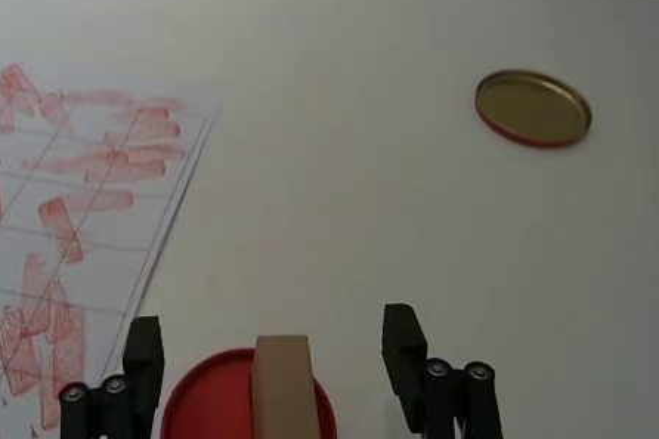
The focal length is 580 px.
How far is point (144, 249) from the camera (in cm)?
27.4
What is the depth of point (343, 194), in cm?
29.4
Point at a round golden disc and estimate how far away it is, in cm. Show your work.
Pixel: (535, 110)
Edges: (477, 87), (587, 130)
Size in the image = sqrt((587 - 477)**2 + (130 - 87)**2) = 118 px
Real size ~ 6.3 cm
Depth = focal length * real size / size in the image = 580 * 6.3 / 118 = 31.0 cm
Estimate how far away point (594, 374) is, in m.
0.24
